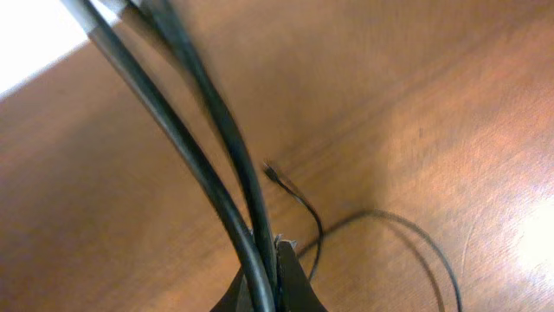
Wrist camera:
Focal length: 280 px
Is the surface at [272, 224] nearer than 70 cm to the camera or not?
Yes
How far is the surface at [499, 295] from me, looking through this camera? Tell me briefly.
24.3 cm.
Please compare the surface at [311, 234] and the surface at [316, 107] and say which is nearer to the camera. Tell me briefly.
The surface at [311, 234], by the look of it.
